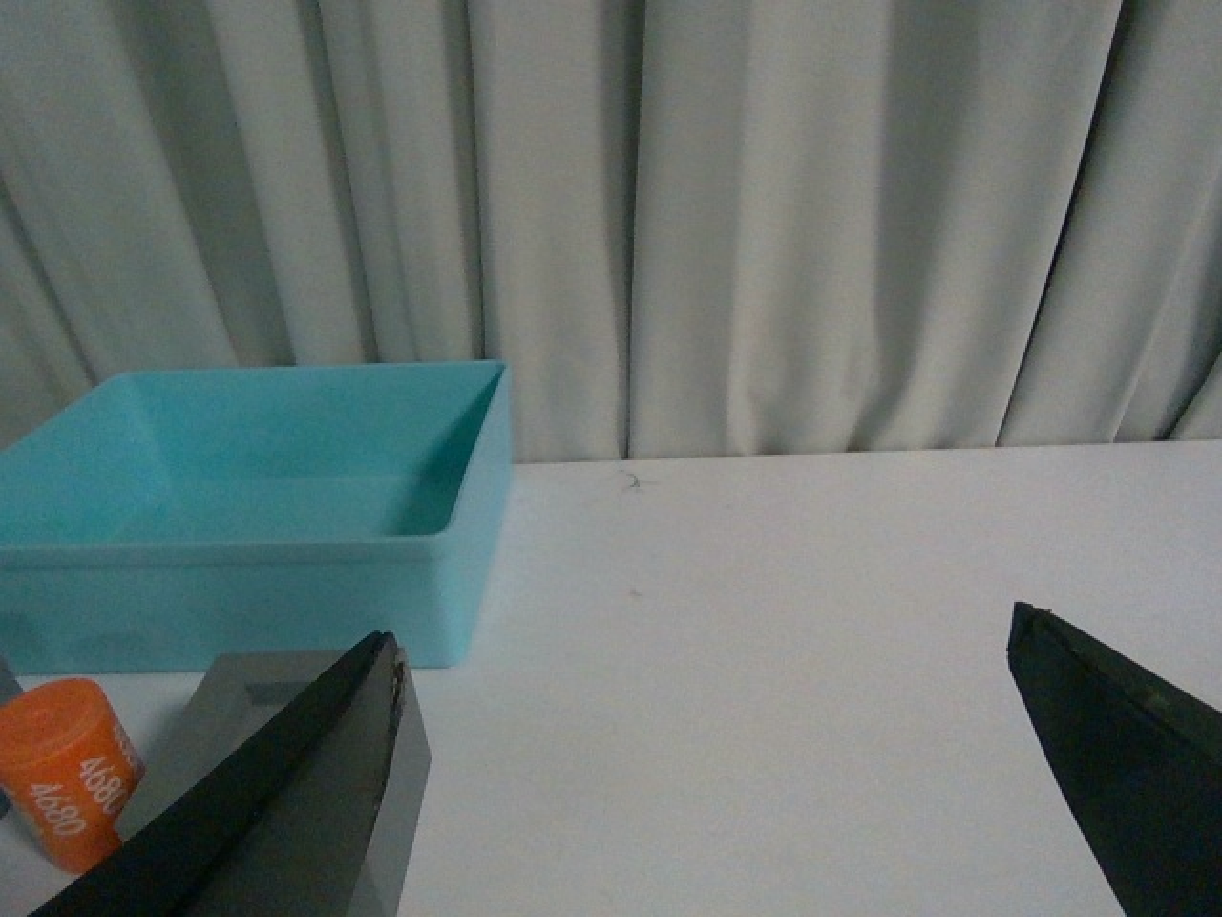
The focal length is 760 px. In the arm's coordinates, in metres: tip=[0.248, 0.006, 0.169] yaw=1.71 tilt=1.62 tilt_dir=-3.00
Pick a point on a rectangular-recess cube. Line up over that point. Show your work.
Rectangular-recess cube: at (195, 744)
Spot straight below the gripper: below the image
Gap right in the image ~ -0.190 m
Gap up in the image ~ 0.149 m
Image right, in the arm's axes = (cos(yaw), sin(yaw)) = (cos(1.71), sin(1.71)) = (-0.139, 0.990)
Image up, in the arm's axes = (-sin(yaw), cos(yaw)) = (-0.990, -0.139)
Move = gap right * image right + gap up * image up = -0.190 * (-0.139, 0.990) + 0.149 * (-0.990, -0.139) = (-0.121, -0.209) m
Goal = tip + move = (0.248, 0.006) + (-0.121, -0.209) = (0.127, -0.203) m
Length of the move = sqrt((-0.121)**2 + (-0.209)**2) = 0.241 m
Already lined up (within 0.02 m)? 0.241 >= 0.02, so no
